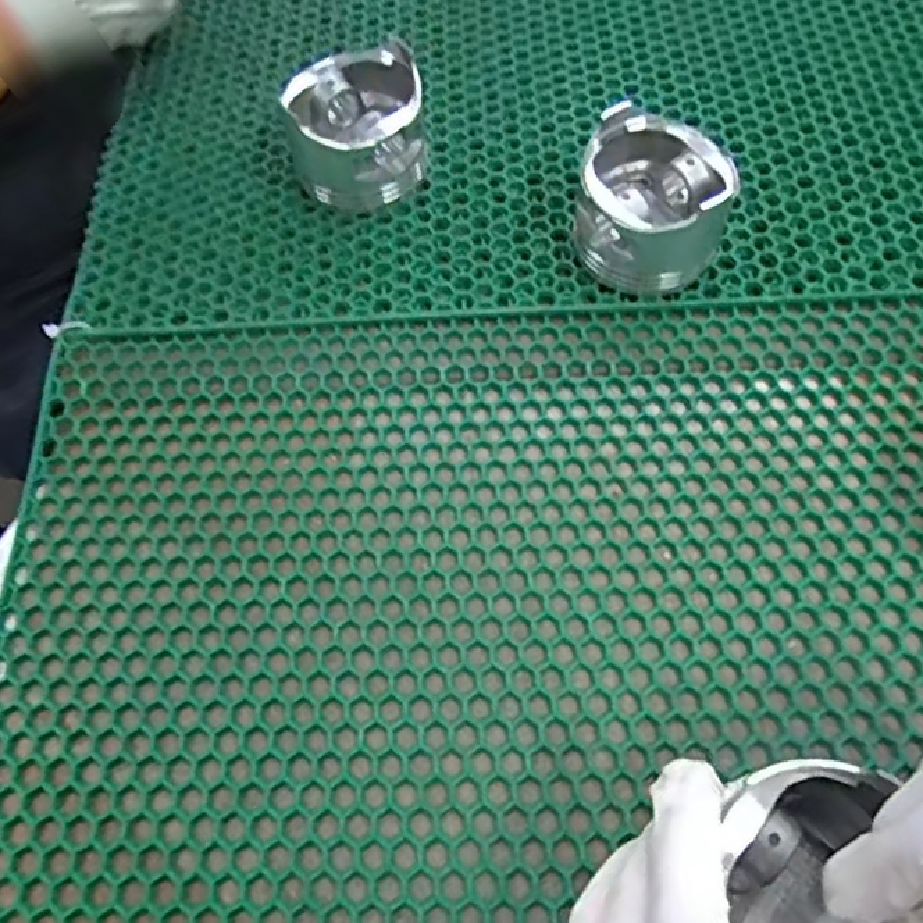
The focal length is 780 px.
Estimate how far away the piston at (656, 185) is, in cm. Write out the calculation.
Endpoints: (684, 123), (613, 288)
Physical size ≈ 8.8 cm
Size in the image = √((684 − 613)² + (288 − 123)²) = 180 px
Distance from the camera = focal length × physical size ÷ size in the image = 780 × 8.8 ÷ 180 = 38.1 cm
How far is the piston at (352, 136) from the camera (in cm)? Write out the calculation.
Endpoints: (354, 51), (354, 212)
Physical size ≈ 8.7 cm
Size in the image = 212 − 51 = 161 px
Distance from the camera = focal length × physical size ÷ size in the image = 780 × 8.7 ÷ 161 = 42.1 cm
